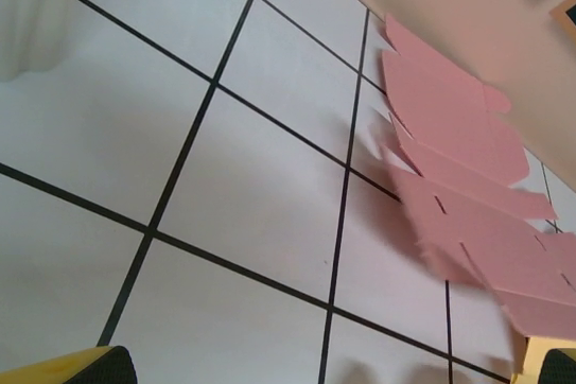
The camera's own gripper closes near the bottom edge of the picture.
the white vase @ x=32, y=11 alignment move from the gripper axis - 105 millimetres to the left, 71 millimetres up
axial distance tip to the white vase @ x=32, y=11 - 91 millimetres
